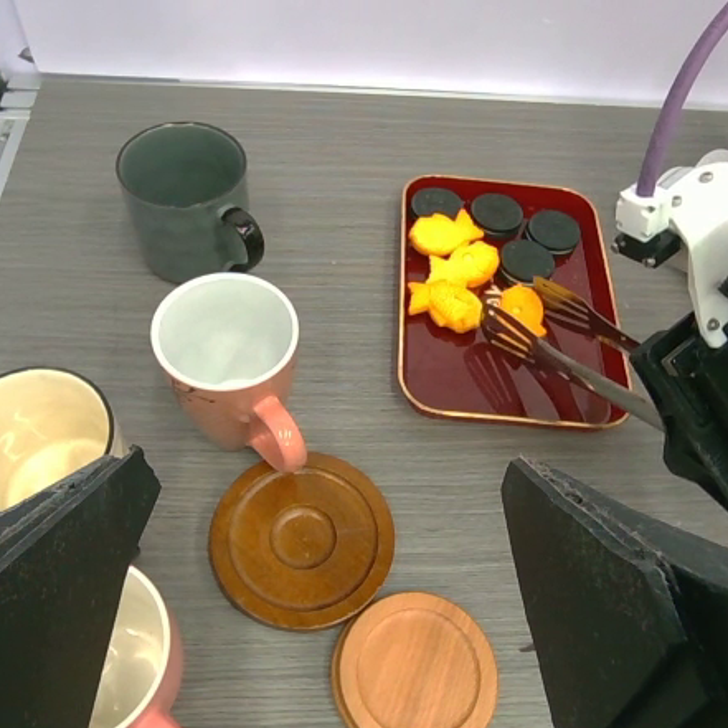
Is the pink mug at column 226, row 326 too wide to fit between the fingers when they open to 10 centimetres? No
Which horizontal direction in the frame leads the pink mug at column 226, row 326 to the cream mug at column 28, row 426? left
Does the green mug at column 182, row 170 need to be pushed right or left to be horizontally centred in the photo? right
